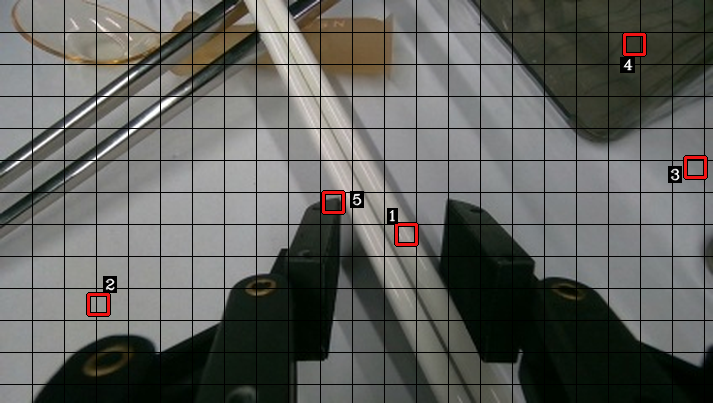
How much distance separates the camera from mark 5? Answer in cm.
9.3

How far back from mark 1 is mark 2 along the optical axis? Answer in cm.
2.3

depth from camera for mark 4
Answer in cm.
9.6

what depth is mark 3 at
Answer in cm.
12.1

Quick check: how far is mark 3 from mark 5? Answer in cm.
12.3

